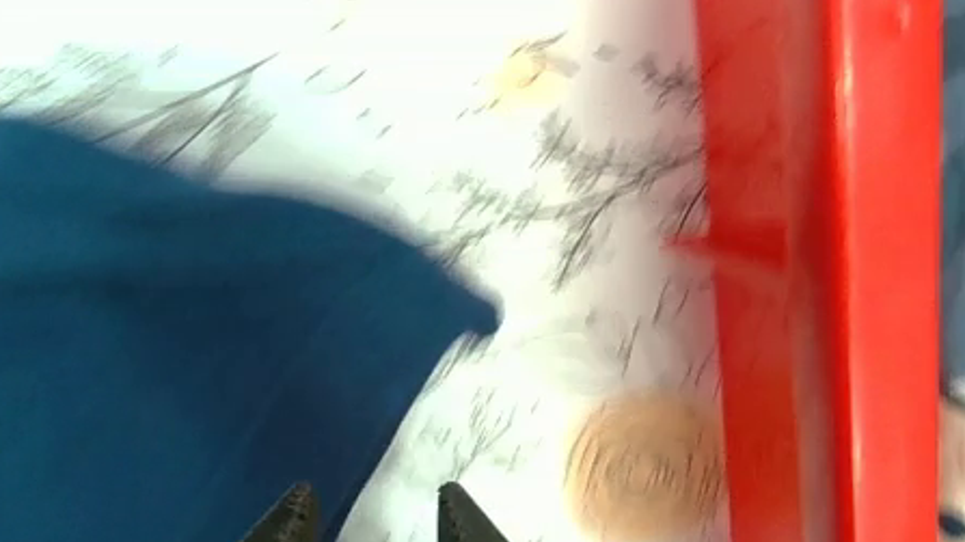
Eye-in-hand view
The forward distance from the fingertips along the gripper's axis to the navy cloth located at [102, 353] is 3.2 cm.
In the photo, the navy cloth located at [102, 353] is found to the left of the gripper.
